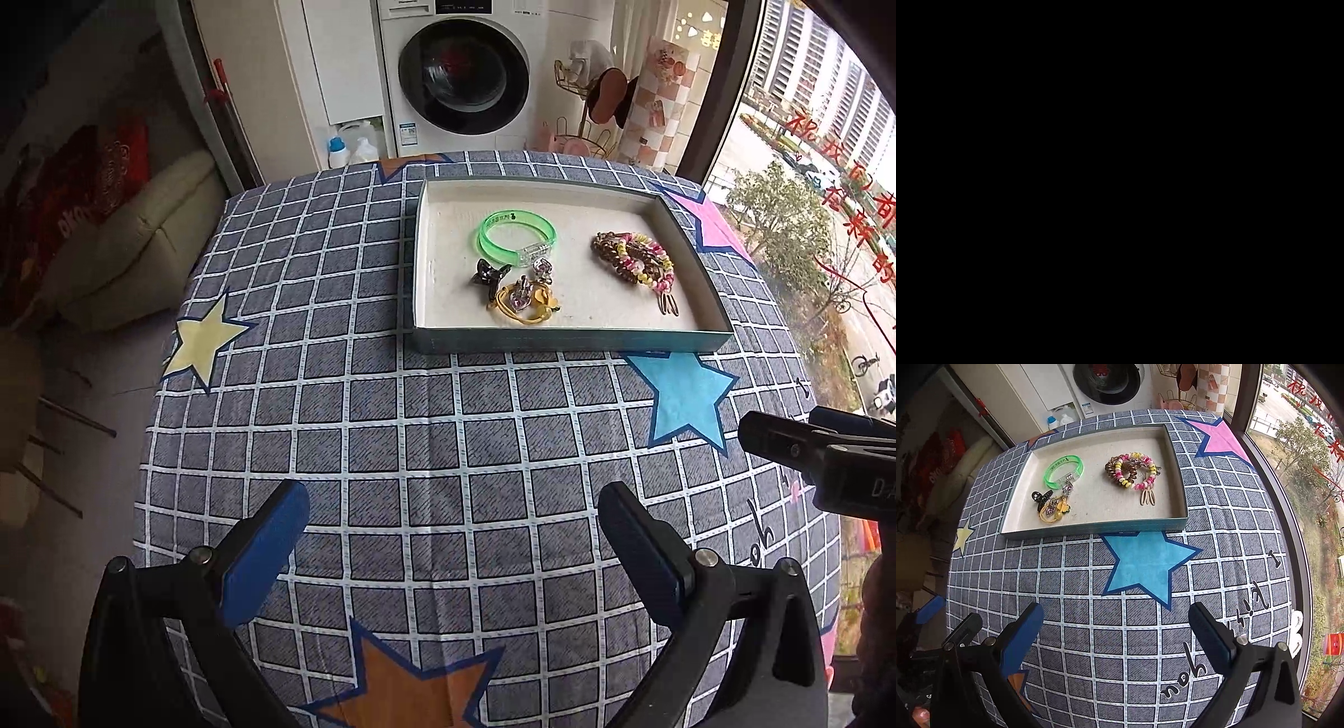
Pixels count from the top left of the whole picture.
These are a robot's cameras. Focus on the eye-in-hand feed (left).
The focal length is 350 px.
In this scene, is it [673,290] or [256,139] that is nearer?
[673,290]

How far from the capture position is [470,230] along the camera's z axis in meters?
0.335

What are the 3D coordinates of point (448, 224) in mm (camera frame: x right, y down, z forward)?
(-4, -168, 341)

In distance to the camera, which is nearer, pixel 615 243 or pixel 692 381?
pixel 692 381

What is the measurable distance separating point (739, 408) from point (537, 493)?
21.9 cm

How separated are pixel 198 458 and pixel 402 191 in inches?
14.51

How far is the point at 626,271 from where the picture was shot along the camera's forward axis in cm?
29.2

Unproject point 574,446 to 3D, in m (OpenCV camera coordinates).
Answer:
(0.090, 0.046, 0.238)

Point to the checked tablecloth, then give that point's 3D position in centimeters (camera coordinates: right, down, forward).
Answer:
(448,437), at (-0.2, 3.9, 24.3)

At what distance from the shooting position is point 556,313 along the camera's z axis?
28.5cm

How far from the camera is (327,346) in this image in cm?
28.2

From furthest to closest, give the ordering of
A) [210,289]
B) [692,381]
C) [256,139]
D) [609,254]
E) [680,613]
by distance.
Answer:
[256,139]
[210,289]
[609,254]
[692,381]
[680,613]

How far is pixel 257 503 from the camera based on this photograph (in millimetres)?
224

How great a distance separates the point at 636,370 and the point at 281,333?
318 millimetres

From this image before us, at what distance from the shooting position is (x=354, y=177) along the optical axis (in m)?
0.396

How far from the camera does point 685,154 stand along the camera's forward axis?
32.89 inches

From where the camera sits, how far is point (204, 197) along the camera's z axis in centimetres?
86.3

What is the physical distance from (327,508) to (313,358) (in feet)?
0.413
